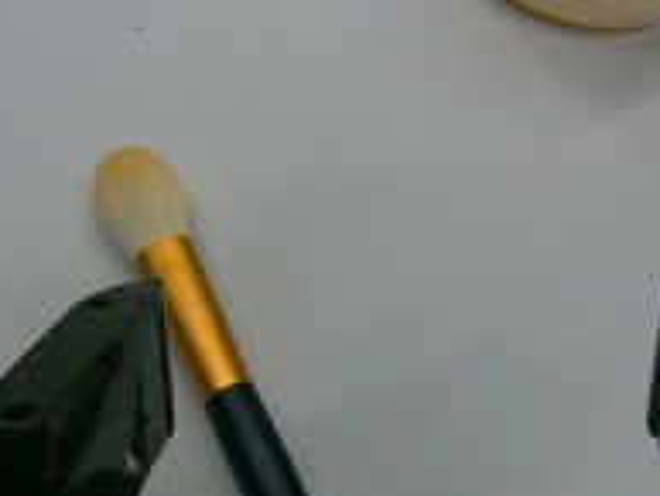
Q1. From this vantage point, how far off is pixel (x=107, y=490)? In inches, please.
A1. 3.1 inches

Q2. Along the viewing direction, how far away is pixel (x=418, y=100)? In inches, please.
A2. 9.8 inches

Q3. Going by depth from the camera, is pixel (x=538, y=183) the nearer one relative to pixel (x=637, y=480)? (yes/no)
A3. no

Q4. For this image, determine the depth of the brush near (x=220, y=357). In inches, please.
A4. 7.1 inches

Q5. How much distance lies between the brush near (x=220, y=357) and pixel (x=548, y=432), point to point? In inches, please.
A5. 3.3 inches

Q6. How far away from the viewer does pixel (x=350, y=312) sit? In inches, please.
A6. 7.8 inches

